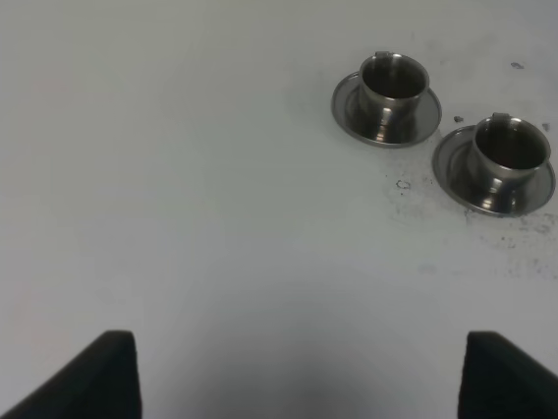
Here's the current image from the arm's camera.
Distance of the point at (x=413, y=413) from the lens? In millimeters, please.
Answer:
The depth is 358 millimeters.
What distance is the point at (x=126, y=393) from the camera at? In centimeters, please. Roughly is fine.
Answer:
Roughly 11 centimeters.
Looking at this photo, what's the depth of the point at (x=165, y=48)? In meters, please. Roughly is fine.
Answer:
It's roughly 0.56 meters from the lens.
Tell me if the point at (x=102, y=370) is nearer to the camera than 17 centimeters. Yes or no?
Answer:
Yes
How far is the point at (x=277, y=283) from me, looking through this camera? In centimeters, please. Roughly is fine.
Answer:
Approximately 41 centimeters.
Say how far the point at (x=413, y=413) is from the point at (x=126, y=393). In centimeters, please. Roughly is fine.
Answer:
About 28 centimeters, straight-line.
